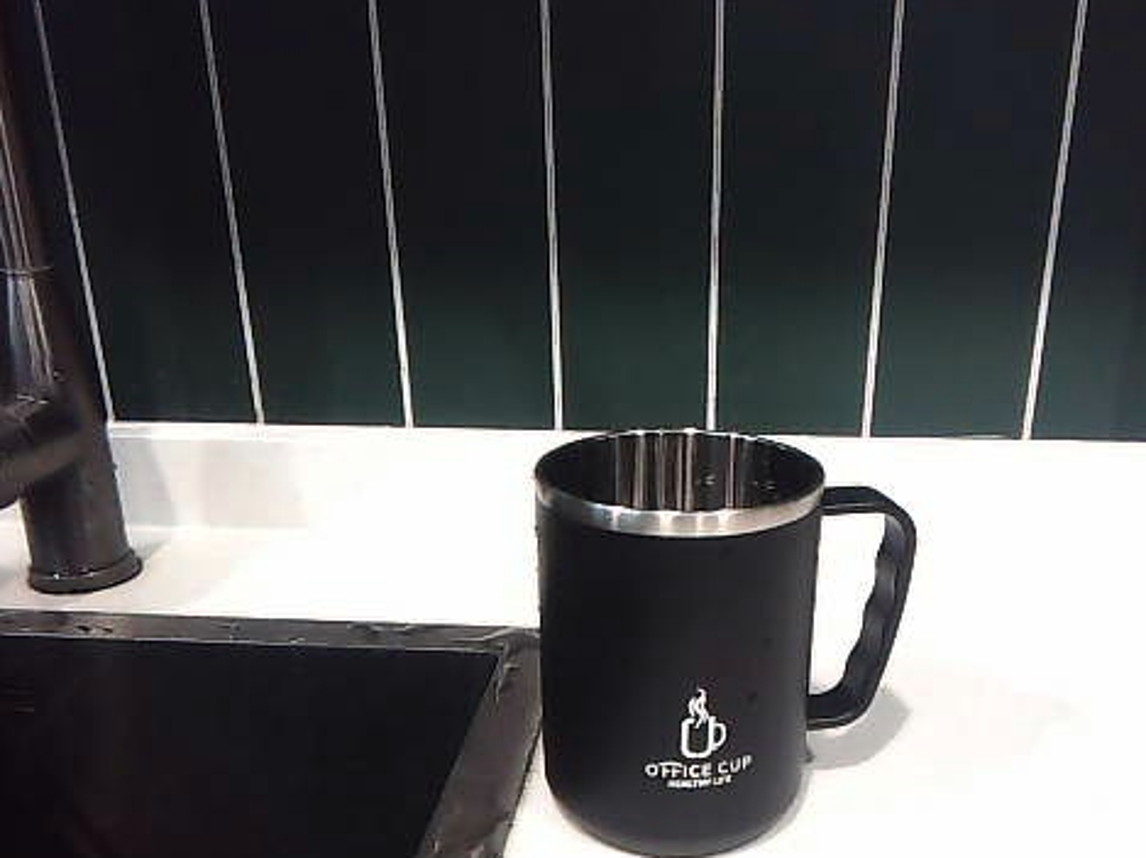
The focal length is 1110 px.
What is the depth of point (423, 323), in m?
0.548
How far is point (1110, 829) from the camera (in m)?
0.344
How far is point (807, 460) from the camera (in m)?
0.328
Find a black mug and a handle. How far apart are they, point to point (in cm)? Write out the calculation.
Black mug: at (678, 536), depth: about 28.7 cm
Handle: at (834, 707), depth: about 35.7 cm
Gap across the image: about 7.5 cm
Depth gap = 35.7 - 28.7 = 7.0 cm
Distance = sqrt(gap across the image^2 + depth gap^2) = sqrt(7.5^2 + 7.0^2) = 10.3 cm
